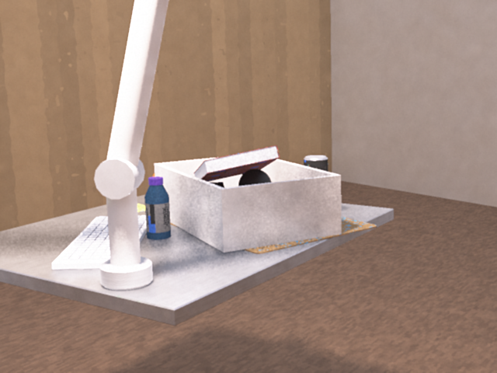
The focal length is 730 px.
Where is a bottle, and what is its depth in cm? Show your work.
Pixel: (157, 210)
Endpoints: (155, 176), (159, 239)
Size in pixels = sqrt((159 - 155)^2 + (239 - 176)^2) = 63 px
True size: about 12.8 cm
Distance from the camera = focal length * true size / size in pixels = 730 * 12.8 / 63 = 148.3 cm
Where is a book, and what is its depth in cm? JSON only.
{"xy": [236, 164], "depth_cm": 146.7}
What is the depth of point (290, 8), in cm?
556.8
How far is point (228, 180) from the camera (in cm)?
175.1
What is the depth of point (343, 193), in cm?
545.1
